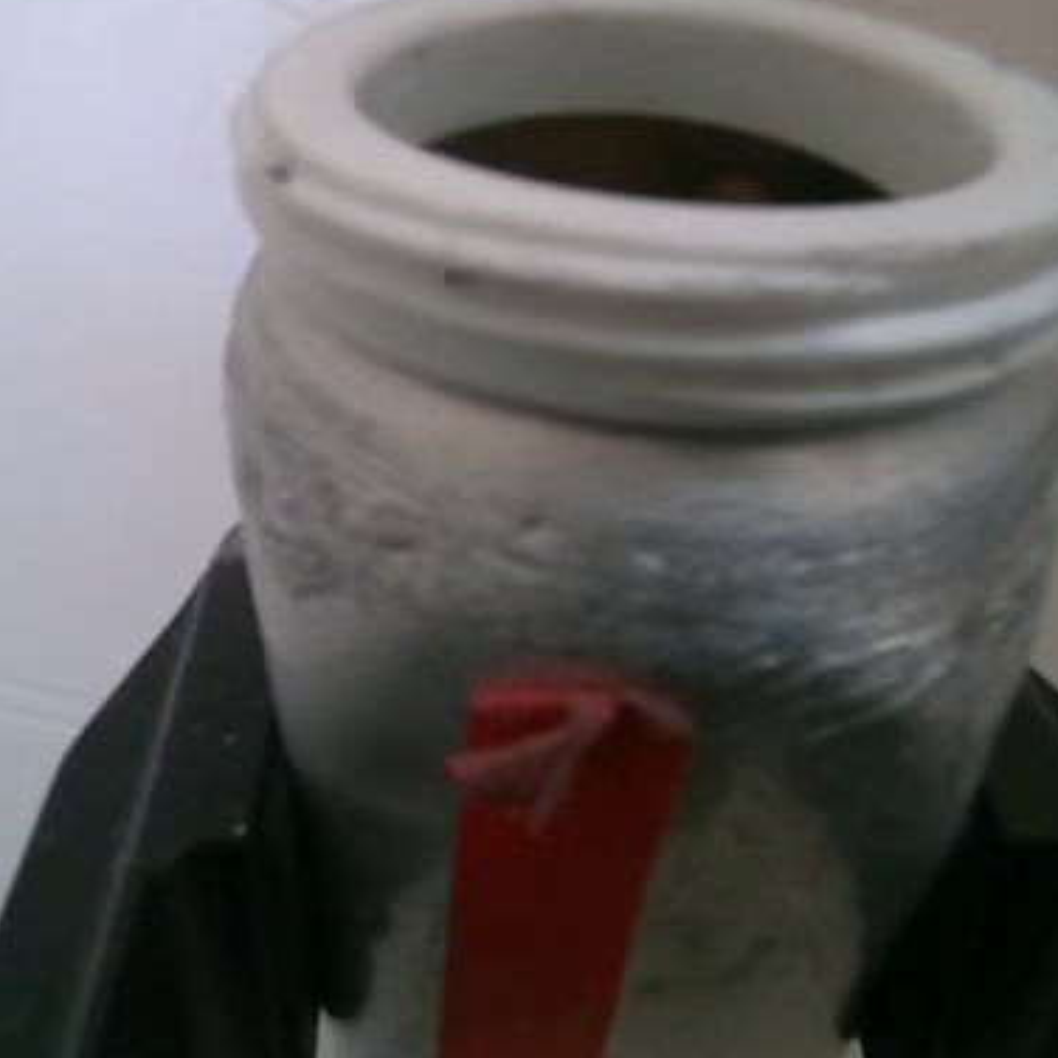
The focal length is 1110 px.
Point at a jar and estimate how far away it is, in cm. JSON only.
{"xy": [530, 426], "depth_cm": 5.2}
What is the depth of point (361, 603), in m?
0.056
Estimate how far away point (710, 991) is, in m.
0.062
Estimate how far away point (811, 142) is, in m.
0.064
